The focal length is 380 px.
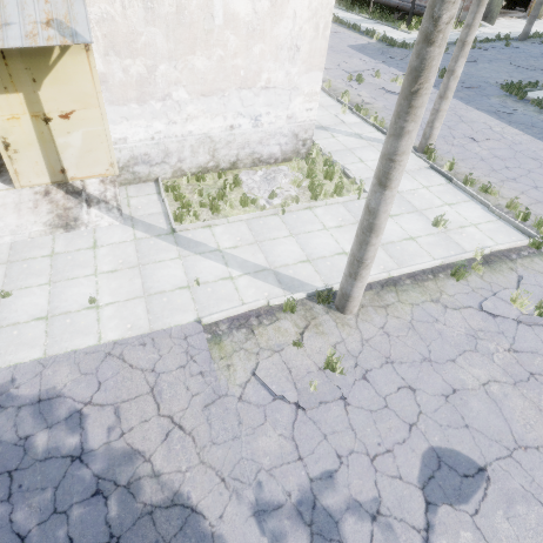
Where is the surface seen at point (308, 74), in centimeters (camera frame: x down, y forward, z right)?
(-588, 1095, 107)

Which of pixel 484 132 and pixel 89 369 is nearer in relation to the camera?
pixel 89 369

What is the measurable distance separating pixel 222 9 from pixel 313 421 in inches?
374

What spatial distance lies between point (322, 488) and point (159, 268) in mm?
5502

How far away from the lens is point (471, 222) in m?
11.1

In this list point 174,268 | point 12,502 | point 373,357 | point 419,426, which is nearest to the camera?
point 12,502

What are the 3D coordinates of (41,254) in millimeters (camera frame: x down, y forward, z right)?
(-424, 8720, -5667)

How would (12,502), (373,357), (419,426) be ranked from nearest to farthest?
(12,502), (419,426), (373,357)

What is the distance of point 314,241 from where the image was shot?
32.5 ft

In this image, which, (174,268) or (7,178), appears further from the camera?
(7,178)

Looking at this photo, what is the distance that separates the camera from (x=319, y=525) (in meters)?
5.57

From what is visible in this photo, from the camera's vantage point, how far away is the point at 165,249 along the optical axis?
922 centimetres

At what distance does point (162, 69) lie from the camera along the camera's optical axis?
30.4 ft

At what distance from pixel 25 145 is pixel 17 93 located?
1.35 metres

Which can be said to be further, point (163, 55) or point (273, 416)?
point (163, 55)

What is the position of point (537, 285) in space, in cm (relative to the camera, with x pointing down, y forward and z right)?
(26, 935, 604)

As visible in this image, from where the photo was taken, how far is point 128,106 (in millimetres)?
9555

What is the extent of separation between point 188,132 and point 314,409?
325 inches

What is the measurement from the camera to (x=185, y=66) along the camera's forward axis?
943 cm

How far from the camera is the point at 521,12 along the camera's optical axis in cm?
3571

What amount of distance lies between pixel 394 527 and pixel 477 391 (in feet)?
9.56

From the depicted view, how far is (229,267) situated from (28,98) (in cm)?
653

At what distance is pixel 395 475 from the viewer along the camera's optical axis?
6153 mm
